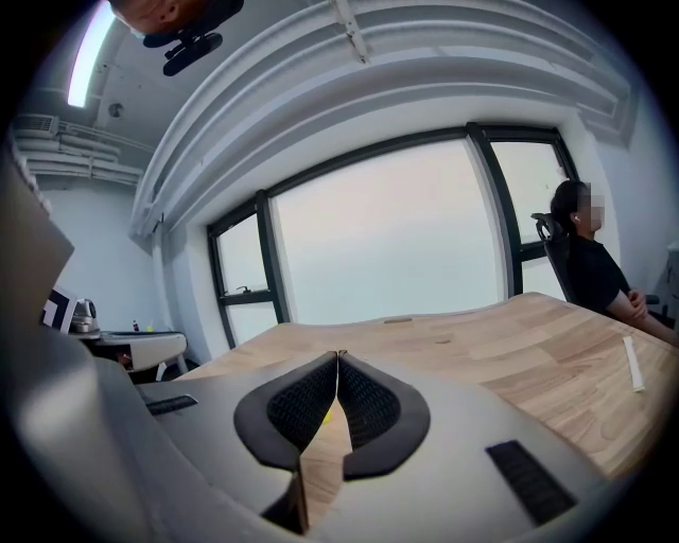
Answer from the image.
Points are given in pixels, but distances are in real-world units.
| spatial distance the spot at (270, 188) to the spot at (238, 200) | 33 cm. |
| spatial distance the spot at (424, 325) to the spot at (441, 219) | 67 cm. |
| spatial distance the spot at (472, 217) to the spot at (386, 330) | 86 cm. |
